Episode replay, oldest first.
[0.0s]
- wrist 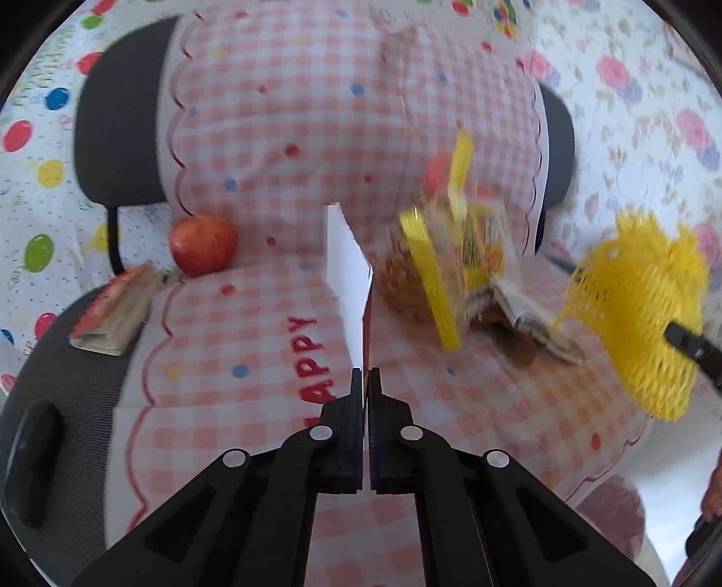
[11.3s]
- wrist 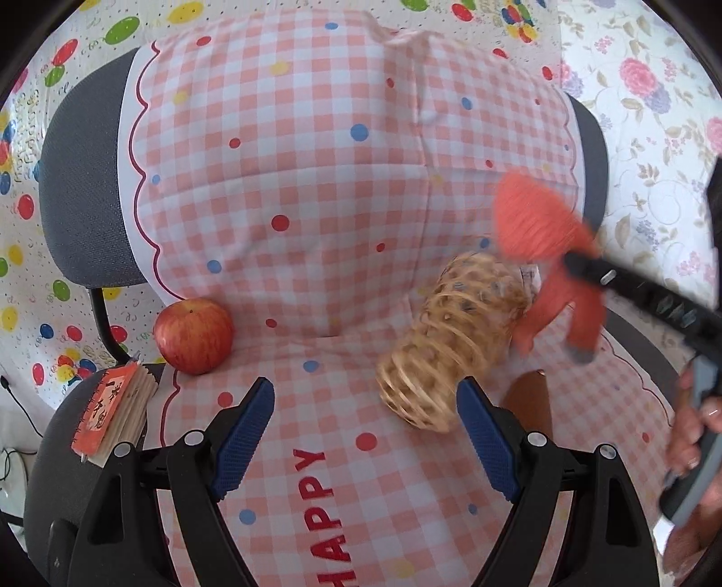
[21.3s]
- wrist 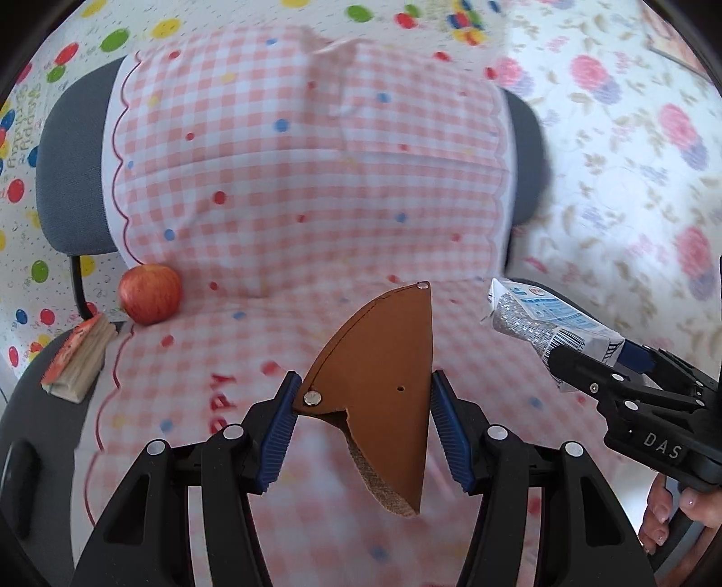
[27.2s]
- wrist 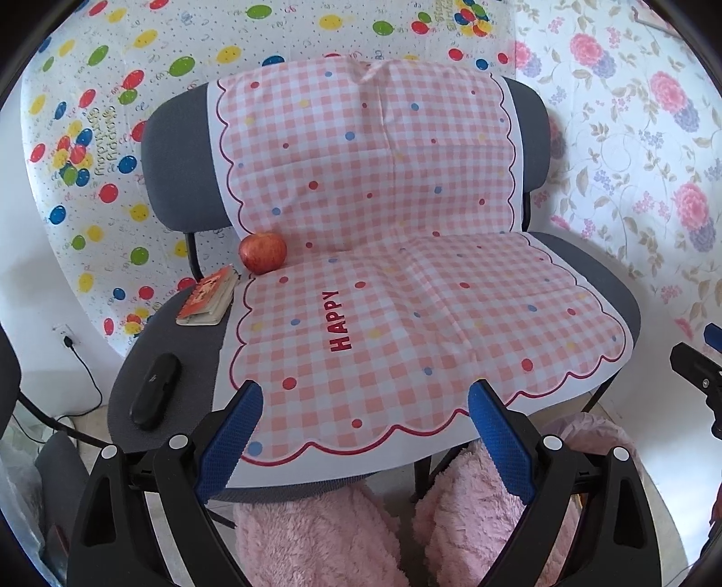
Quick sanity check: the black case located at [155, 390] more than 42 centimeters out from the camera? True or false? False
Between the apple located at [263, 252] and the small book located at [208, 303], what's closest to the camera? small book
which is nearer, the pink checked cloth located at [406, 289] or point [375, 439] point [375, 439]
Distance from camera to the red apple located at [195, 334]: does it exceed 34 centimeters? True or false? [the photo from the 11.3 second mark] False
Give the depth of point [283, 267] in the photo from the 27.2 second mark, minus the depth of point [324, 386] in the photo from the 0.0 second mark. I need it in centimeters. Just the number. 29.8
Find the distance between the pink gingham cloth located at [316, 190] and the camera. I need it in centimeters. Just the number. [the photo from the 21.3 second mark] 28.5
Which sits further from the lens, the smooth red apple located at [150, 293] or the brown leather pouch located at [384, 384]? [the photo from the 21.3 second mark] smooth red apple
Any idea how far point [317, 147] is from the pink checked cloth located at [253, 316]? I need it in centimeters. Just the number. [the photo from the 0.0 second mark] 18.7
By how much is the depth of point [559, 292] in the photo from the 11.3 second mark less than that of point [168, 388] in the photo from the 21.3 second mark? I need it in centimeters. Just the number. 2.9
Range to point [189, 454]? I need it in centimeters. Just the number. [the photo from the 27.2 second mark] 6.1
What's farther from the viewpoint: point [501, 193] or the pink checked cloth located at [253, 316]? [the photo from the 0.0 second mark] point [501, 193]
